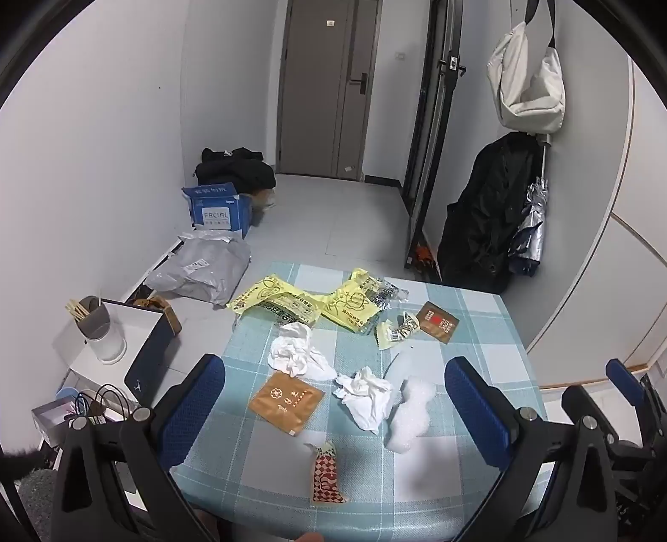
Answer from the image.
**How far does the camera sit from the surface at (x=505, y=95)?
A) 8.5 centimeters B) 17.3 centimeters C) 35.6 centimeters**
C

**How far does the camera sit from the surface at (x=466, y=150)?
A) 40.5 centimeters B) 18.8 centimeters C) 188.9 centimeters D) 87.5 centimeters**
D

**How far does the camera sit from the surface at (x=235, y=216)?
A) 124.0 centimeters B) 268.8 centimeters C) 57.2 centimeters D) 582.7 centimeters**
A

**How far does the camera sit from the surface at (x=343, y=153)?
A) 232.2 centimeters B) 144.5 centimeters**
A

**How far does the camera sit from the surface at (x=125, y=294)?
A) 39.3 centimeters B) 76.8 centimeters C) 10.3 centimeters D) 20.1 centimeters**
B

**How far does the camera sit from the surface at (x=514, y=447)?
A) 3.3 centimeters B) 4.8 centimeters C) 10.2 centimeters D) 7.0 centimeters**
B

